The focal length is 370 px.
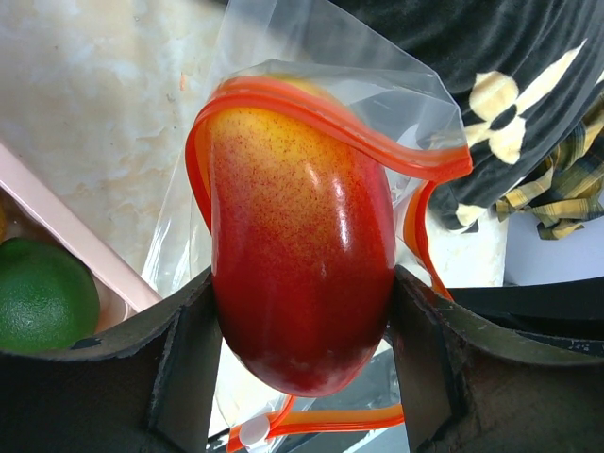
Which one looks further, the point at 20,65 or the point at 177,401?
the point at 20,65

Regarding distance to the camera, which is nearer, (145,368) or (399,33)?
(145,368)

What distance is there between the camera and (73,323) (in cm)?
23.8

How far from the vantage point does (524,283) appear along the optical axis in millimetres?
763

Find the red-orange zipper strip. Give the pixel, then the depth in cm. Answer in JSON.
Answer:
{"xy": [321, 113], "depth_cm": 9.6}

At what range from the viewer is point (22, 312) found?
8.62 inches

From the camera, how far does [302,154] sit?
0.315 ft

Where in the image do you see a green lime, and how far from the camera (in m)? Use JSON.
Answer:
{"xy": [43, 297], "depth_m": 0.225}

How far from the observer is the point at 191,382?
0.099 m

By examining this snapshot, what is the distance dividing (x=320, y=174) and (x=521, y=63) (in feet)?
1.041

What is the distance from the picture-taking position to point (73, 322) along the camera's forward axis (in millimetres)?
238

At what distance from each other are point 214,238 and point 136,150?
0.228 metres

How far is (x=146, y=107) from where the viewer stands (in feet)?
0.986

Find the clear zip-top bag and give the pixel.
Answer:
[377,79]

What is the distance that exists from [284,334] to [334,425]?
9.3cm

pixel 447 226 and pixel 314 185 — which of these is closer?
pixel 314 185

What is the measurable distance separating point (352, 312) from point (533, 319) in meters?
0.072

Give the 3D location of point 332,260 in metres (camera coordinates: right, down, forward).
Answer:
(0.007, 0.009, 0.103)

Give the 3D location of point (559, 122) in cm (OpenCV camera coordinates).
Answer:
(28.3, -11.8, 40.9)

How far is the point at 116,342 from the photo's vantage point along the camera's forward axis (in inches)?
2.97
